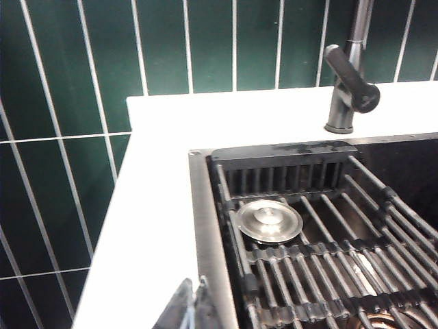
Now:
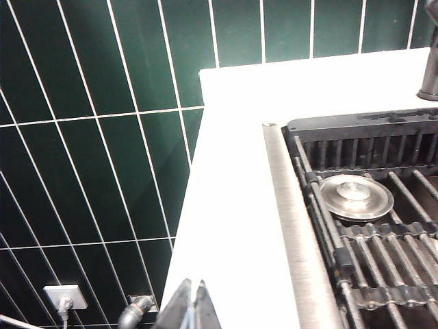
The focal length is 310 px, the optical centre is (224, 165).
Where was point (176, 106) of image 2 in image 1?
[102, 131]
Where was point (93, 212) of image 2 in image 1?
[8, 242]
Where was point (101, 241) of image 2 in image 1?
[17, 275]
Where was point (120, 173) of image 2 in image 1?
[39, 201]
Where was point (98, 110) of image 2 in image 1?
[15, 135]
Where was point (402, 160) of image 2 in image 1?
[311, 185]
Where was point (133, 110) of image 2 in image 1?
[55, 135]
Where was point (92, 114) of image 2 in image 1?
[8, 139]
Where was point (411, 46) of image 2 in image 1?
[320, 85]
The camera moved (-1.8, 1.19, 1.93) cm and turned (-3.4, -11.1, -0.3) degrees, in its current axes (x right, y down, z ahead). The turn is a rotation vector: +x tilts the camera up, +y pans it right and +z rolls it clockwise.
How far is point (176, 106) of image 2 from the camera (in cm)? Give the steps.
Match in image 1: (102, 131)
Lens distortion: small
With the camera's turn undone = (102, 131) rotated by (3.4, 11.1, 0.3) degrees = (167, 114)
Parallax in x = 167 - 176 = -9 px, too small to triangulate
Estimated depth ≈ 55.6 cm
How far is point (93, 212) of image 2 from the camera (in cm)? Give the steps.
Match in image 1: (8, 242)
Lens distortion: small
With the camera's turn undone = (8, 242) rotated by (3.4, 11.1, 0.3) degrees = (89, 215)
Parallax in x = 89 - 93 = -4 px, too small to triangulate
Estimated depth ≈ 68.1 cm
